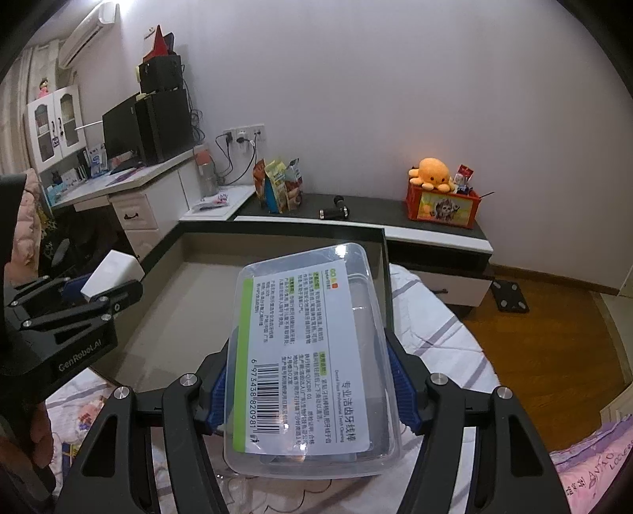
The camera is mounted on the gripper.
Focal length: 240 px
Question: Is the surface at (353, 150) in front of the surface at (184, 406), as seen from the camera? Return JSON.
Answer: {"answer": false}

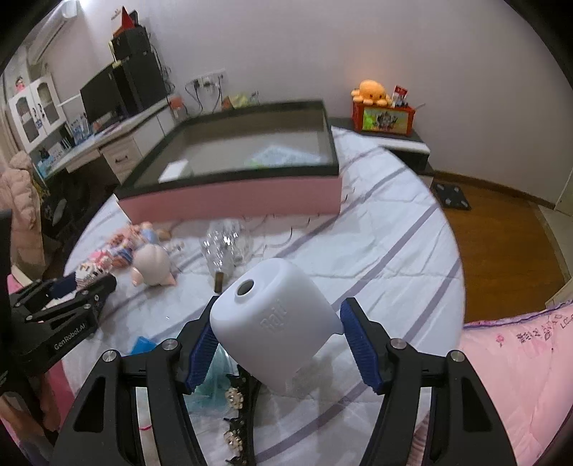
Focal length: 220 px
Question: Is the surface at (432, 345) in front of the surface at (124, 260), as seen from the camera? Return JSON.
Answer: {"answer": true}

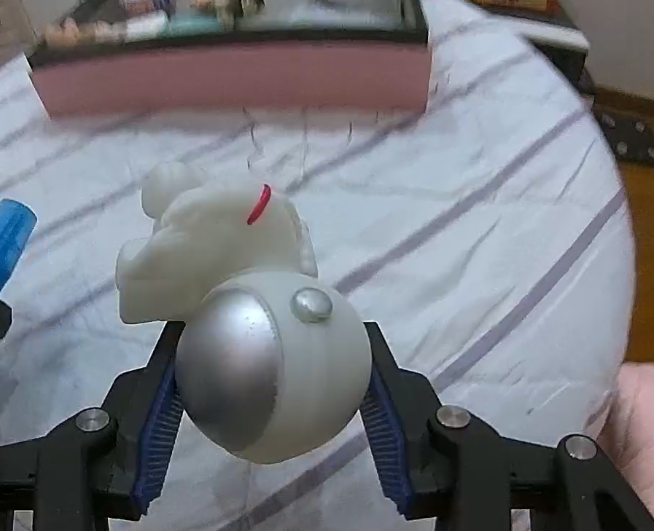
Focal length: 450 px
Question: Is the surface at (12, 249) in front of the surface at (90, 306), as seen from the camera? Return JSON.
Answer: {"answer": true}

